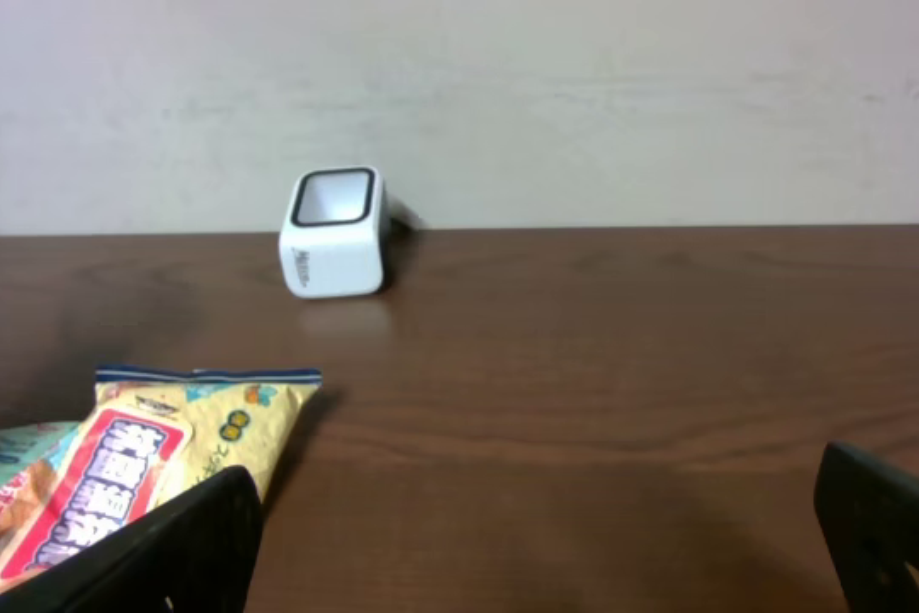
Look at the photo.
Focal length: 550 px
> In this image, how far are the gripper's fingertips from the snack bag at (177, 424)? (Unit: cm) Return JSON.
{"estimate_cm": 29.2}
